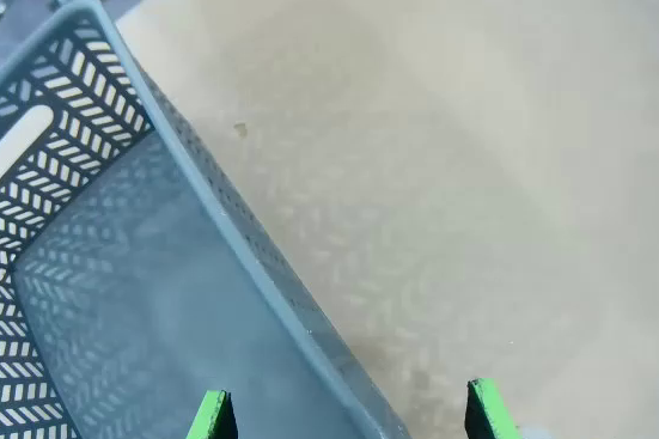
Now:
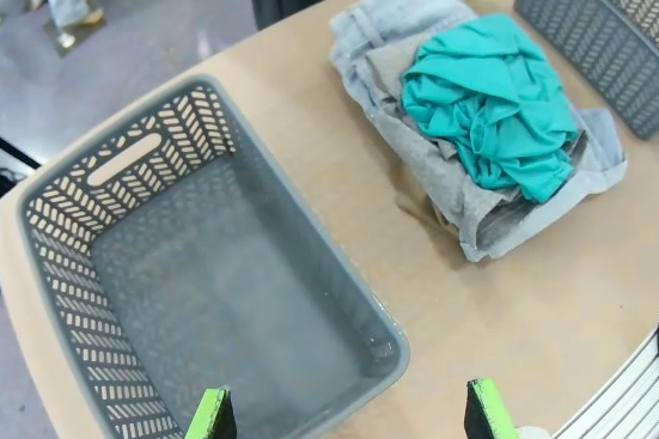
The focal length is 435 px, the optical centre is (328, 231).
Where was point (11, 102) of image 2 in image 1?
hidden
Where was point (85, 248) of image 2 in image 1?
[3, 273]
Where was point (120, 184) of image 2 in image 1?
[18, 186]
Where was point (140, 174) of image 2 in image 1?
[41, 166]
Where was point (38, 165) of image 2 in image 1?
hidden
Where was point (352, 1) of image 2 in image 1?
out of view
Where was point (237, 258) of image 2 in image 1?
[188, 283]
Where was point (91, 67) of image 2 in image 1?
hidden
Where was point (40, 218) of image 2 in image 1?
out of view
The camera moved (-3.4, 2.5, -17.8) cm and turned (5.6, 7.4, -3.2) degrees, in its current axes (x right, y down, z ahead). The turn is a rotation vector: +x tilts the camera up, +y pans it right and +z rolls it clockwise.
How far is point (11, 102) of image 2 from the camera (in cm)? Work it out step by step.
Same point in image 1: hidden, so can't triangulate
Estimated depth ≈ 141.2 cm
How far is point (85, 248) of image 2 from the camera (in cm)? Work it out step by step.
Same point in image 1: (3, 273)
Lens distortion: too large to triangulate
Estimated depth ≈ 41.4 cm
